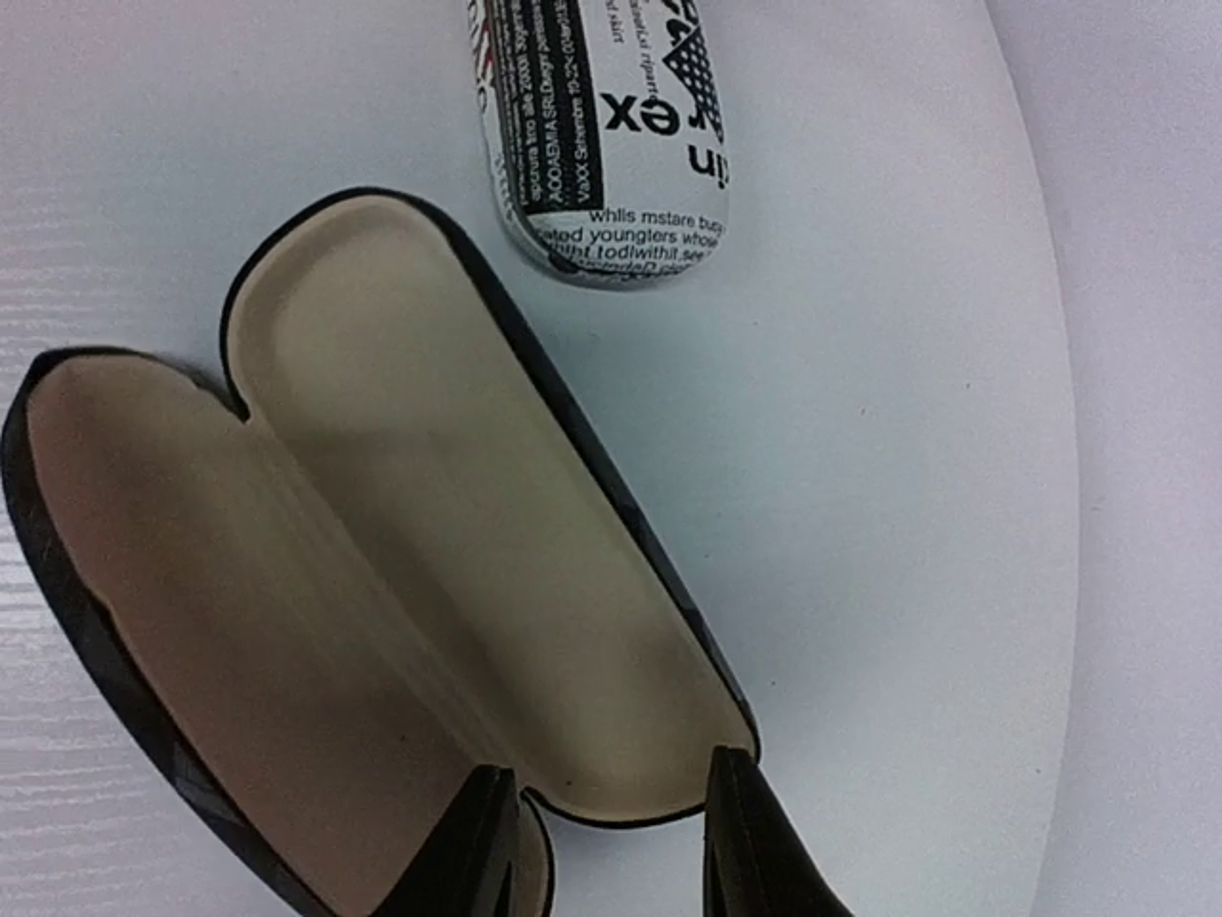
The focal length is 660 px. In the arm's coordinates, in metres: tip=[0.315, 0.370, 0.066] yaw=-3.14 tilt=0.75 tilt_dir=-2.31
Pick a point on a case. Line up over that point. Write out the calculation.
Case: at (354, 583)
Spot straight below the gripper: (469, 710)
Error right in the picture ≈ -0.024 m
Error up in the picture ≈ 0.029 m
Picture right, in the arm's axes = (cos(yaw), sin(yaw)) = (cos(-3.14), sin(-3.14)) = (-1.000, -0.002)
Picture up, in the arm's axes = (-sin(yaw), cos(yaw)) = (0.002, -1.000)
Move = error right · picture right + error up · picture up = -0.024 · (-1.000, -0.002) + 0.029 · (0.002, -1.000) = (0.024, -0.029) m
Target = tip + move = (0.315, 0.370) + (0.024, -0.029) = (0.339, 0.341) m
Distance to move = √(0.024² + (-0.029)²) = 0.038 m
Already lined up (within 0.02 m)? 0.038 ≥ 0.02, so no
